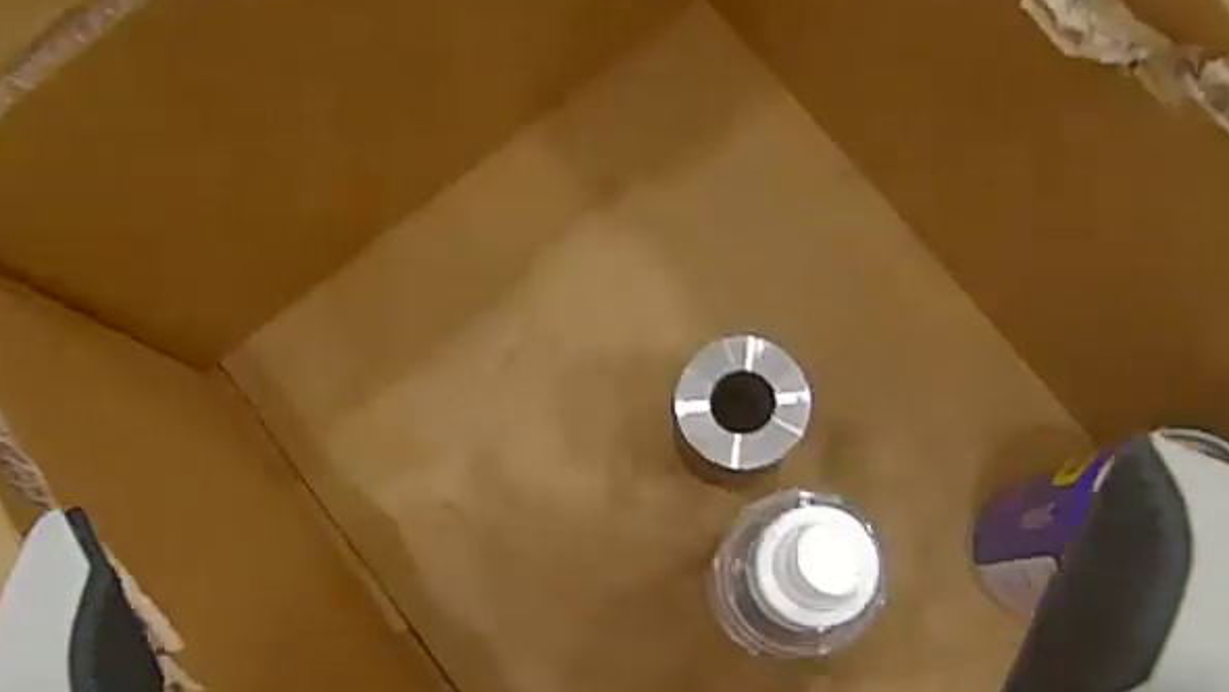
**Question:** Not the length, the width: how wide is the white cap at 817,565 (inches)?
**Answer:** 1.1

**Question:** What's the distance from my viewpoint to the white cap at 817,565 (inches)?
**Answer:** 8.4

